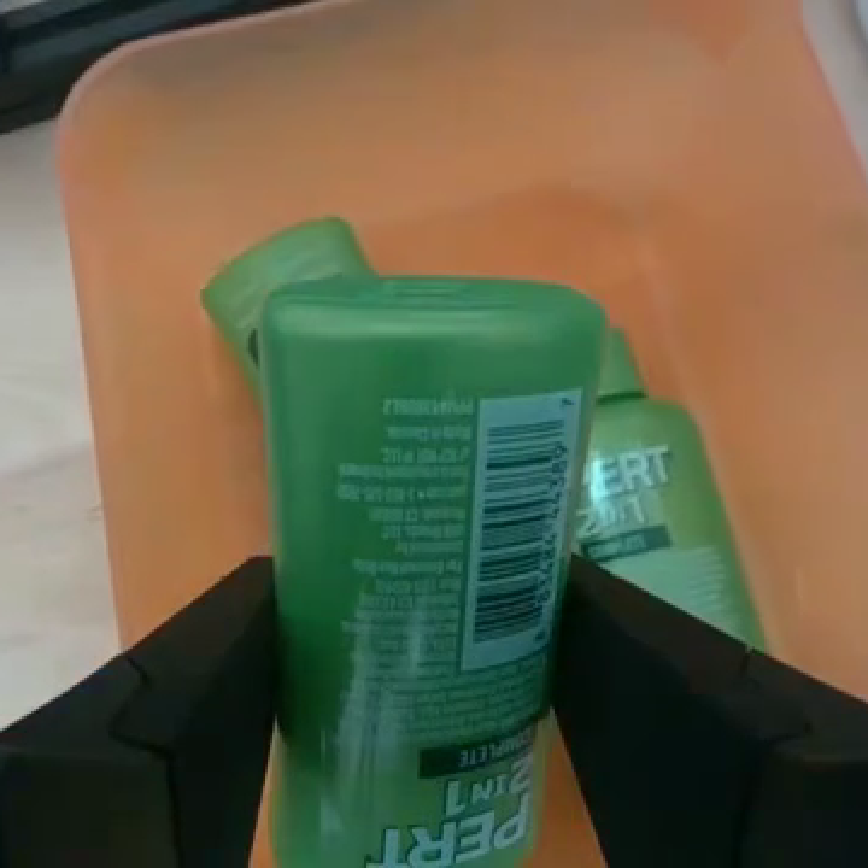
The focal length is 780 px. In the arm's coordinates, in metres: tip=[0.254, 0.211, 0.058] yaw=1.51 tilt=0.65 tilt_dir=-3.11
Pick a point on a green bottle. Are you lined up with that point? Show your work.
Green bottle: pixel (418, 567)
Where the gripper would land if lowered vertically: (417, 578)
Error right in the image ≈ -0.001 m
Error up in the image ≈ -0.003 m
Image right, in the arm's axes = (cos(yaw), sin(yaw)) = (cos(1.51), sin(1.51)) = (0.061, 0.998)
Image up, in the arm's axes = (-sin(yaw), cos(yaw)) = (-0.998, 0.061)
Move = error right · image right + error up · image up = -0.001 · (0.061, 0.998) + (-0.003) · (-0.998, 0.061) = (0.003, -0.001) m
New position = tip + move = (0.254, 0.211) + (0.003, -0.001) = (0.257, 0.210) m
Distance to move = √(0.003² + (-0.001)²) = 0.003 m
Lined up (within 0.02 m)? 0.003 < 0.02, so yes
